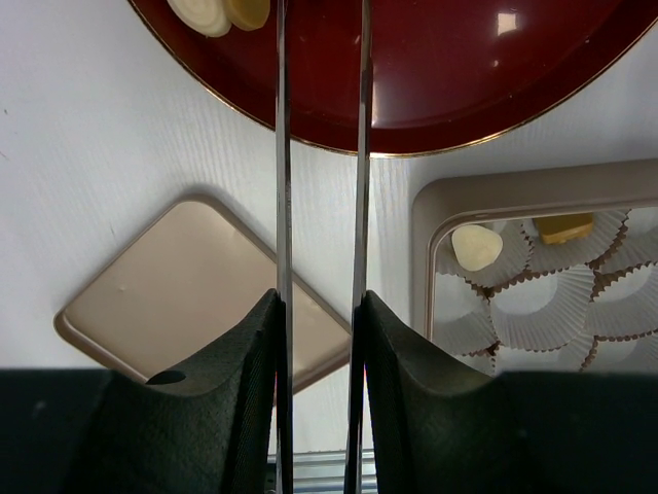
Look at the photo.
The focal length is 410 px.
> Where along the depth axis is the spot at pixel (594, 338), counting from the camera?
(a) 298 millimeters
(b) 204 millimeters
(a) 298 millimeters
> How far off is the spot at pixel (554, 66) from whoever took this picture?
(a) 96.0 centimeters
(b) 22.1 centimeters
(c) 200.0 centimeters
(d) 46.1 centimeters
(b) 22.1 centimeters
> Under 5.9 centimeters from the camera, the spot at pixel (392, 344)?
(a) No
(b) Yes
(a) No
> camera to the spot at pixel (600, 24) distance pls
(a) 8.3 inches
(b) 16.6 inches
(a) 8.3 inches
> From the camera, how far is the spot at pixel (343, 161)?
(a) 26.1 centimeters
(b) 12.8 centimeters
(a) 26.1 centimeters
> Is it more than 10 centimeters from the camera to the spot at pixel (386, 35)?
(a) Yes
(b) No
(a) Yes
